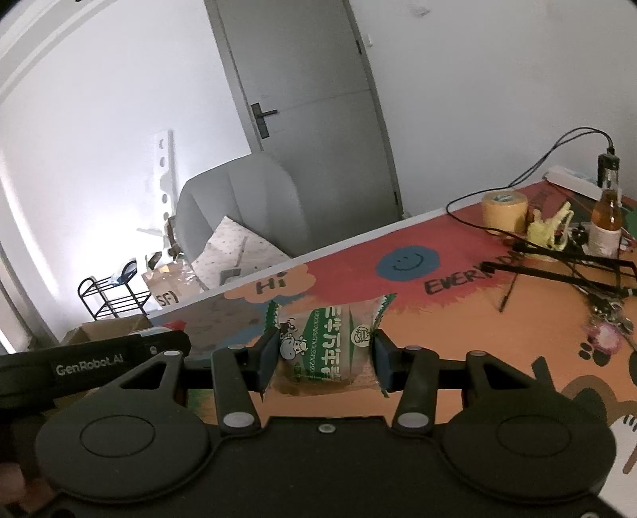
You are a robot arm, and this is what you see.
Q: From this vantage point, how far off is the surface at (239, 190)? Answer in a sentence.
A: The depth of the surface at (239, 190) is 104.3 cm.
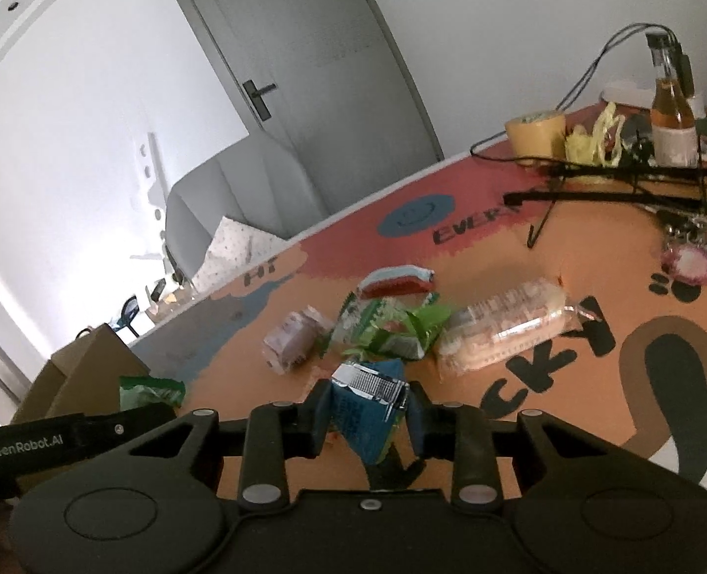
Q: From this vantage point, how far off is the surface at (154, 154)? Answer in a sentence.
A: The depth of the surface at (154, 154) is 164.1 cm.
